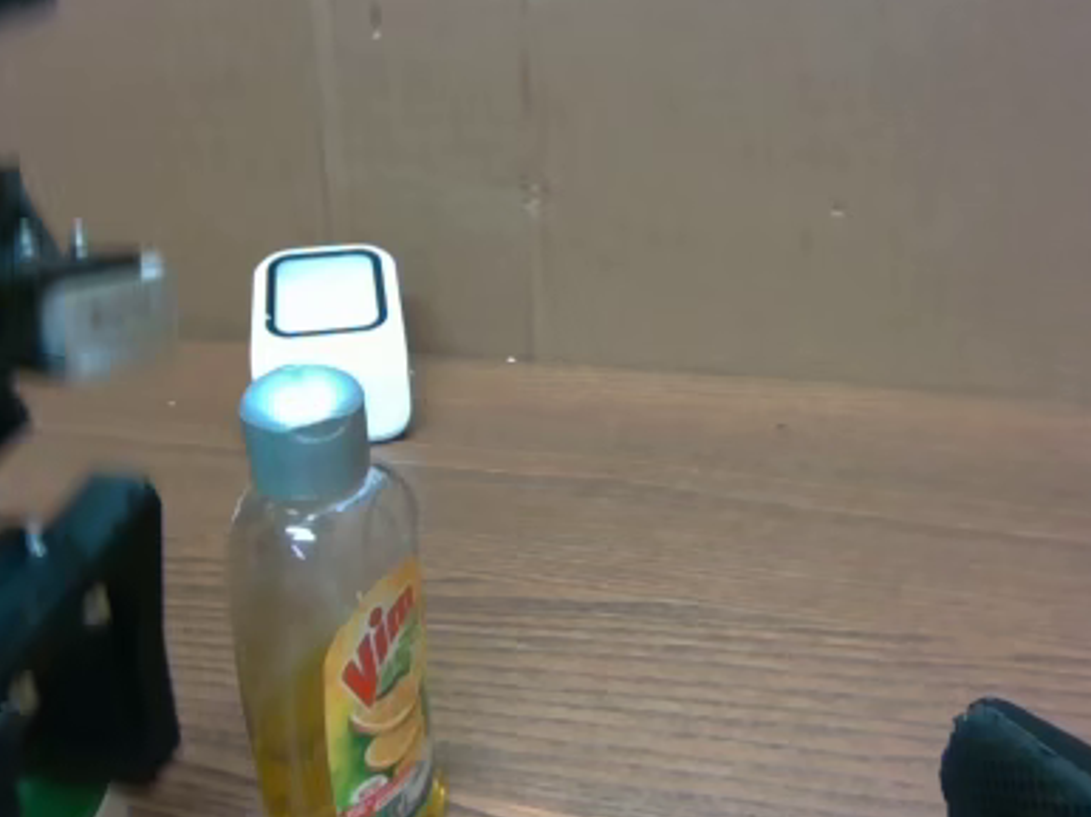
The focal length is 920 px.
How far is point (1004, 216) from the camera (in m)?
0.538
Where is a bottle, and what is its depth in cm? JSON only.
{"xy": [326, 583], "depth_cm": 23.3}
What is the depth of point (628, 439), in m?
0.544
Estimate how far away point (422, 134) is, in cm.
61.1
